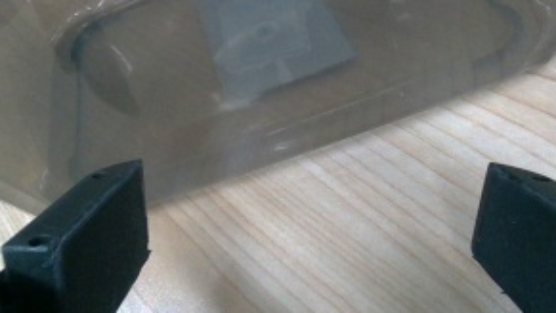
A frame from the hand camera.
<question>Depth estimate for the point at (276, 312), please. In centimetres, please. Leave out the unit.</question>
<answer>11.3</answer>
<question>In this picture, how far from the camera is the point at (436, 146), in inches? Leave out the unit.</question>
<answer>5.2</answer>
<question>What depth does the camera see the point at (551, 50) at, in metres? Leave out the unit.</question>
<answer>0.141</answer>
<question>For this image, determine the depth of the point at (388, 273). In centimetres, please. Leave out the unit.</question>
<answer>11.3</answer>
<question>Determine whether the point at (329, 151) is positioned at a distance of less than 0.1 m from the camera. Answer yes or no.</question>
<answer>no</answer>
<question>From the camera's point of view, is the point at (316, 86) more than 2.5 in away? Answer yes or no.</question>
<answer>yes</answer>
